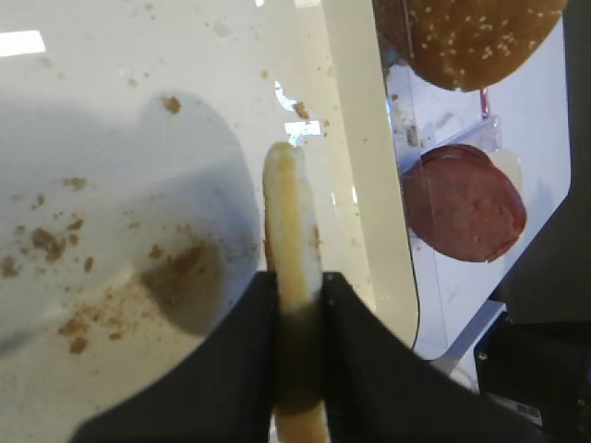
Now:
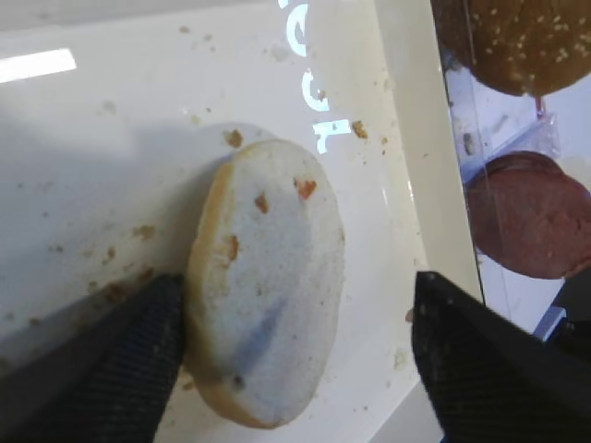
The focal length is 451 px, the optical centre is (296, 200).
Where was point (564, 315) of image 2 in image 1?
[504, 309]
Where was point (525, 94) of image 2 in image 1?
[458, 89]
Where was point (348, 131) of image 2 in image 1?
[290, 110]
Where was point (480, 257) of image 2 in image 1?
[414, 241]
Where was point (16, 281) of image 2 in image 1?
out of view
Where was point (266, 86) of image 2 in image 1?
[207, 59]
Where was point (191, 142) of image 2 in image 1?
[128, 104]
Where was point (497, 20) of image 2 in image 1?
[430, 18]
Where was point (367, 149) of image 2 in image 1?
[309, 130]
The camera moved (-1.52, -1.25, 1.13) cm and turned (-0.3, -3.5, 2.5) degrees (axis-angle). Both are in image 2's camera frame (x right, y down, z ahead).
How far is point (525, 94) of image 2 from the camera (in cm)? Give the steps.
Match in image 1: (458, 89)
Lens distortion: small
Corrected for the turn = (458, 89) rotated by (0.3, 3.5, -2.5) degrees = (485, 76)
Disparity in x = 485 - 525 = -40 px
Pixels from centre = 485 - 296 = 189 px
Depth = (focal length × move right - pixels from centre × move ahead) / disparity = (451 × (-1.52) - 189 × 1.13) / (-40) = (-685.52 - 213.57) / (-40) = -899.09 / (-40) = 22.5 cm
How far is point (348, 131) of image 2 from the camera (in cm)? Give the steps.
Match in image 1: (290, 110)
Lens distortion: small
Corrected for the turn = (290, 110) rotated by (0.3, 3.5, -2.5) degrees = (314, 107)
Disparity in x = 314 - 348 = -34 px
Pixels from centre = 314 - 296 = 18 px
Depth = (focal length × move right - pixels from centre × move ahead) / disparity = (451 × (-1.52) - 18 × 1.13) / (-34) = (-685.52 - 20.34) / (-34) = -705.86 / (-34) = 20.8 cm
